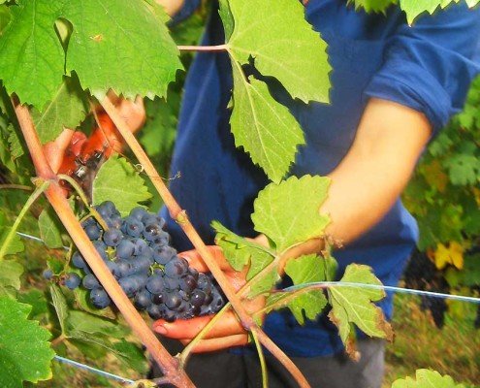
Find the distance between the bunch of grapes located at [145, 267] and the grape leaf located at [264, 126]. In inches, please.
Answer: 7
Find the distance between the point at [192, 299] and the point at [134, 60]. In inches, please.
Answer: 10
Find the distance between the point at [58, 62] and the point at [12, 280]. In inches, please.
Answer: 16
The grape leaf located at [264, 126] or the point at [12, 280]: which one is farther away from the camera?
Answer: point at [12, 280]
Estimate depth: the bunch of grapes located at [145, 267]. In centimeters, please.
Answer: 94
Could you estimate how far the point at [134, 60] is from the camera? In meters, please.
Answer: 0.84
